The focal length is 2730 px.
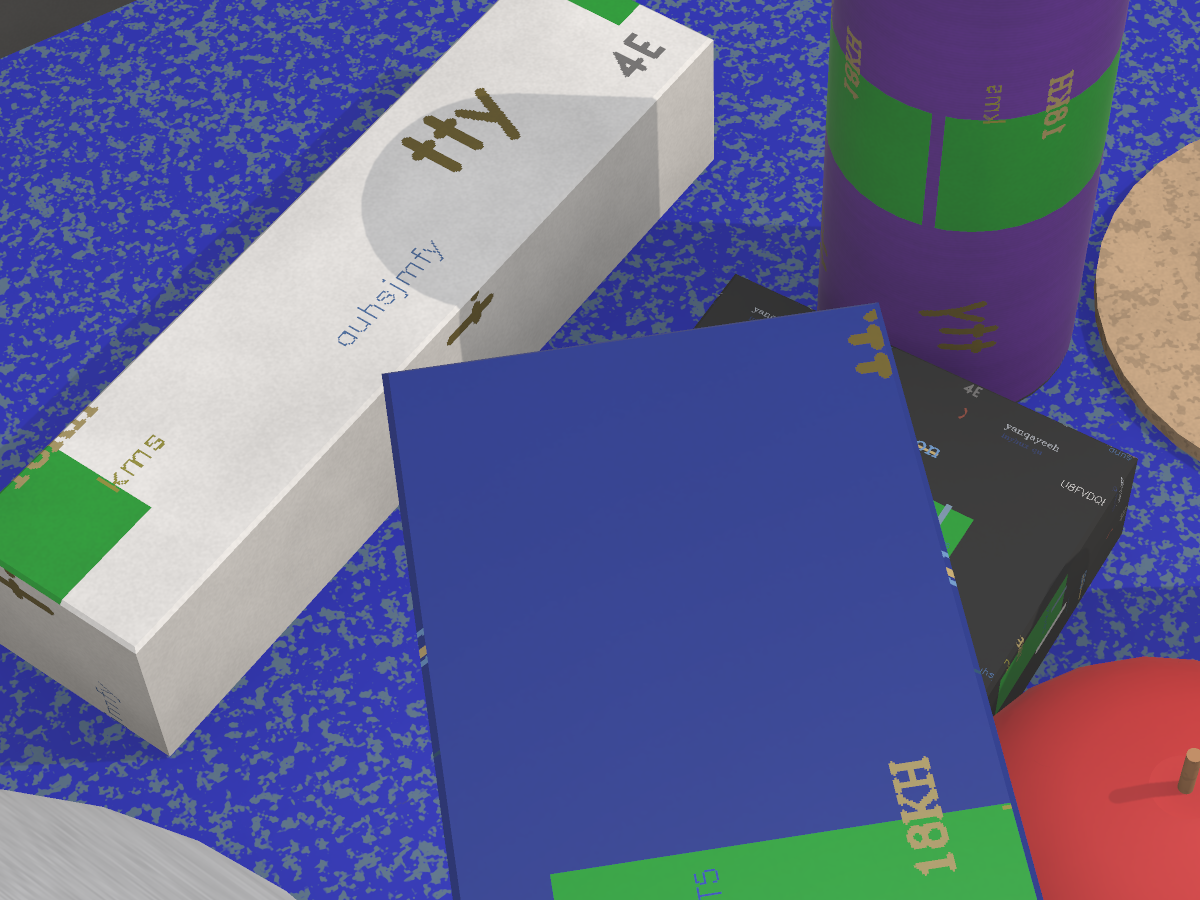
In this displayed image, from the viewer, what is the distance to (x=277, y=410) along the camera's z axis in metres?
0.517

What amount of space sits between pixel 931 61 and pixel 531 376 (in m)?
0.182

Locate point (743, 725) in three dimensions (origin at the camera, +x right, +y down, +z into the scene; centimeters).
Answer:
(1.5, 2.9, 28.6)

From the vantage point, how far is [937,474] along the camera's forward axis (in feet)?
1.697

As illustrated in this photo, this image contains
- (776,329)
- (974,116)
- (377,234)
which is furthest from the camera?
(377,234)

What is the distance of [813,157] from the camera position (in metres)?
0.601

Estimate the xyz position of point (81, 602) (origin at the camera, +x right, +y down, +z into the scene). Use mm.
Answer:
(-94, 28, 493)

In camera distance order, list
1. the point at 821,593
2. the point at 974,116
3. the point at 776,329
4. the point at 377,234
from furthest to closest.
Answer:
the point at 377,234 → the point at 974,116 → the point at 776,329 → the point at 821,593

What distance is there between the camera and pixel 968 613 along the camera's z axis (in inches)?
19.65

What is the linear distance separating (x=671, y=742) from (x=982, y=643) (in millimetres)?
219

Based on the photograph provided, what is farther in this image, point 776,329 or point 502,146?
point 502,146

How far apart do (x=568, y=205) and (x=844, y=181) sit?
0.062m

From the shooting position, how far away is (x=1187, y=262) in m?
0.575

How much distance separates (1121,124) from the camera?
604 millimetres

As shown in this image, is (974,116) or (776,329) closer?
(776,329)

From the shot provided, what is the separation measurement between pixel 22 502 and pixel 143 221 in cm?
10.9

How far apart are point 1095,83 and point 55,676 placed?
0.741ft

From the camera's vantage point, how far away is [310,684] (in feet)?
1.729

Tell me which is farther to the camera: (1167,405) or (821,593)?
(1167,405)

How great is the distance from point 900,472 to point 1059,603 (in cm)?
21.7

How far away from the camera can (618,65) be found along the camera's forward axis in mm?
566

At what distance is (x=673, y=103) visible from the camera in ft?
1.867

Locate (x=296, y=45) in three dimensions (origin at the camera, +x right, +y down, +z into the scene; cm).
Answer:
(-7.0, -9.3, 62.7)
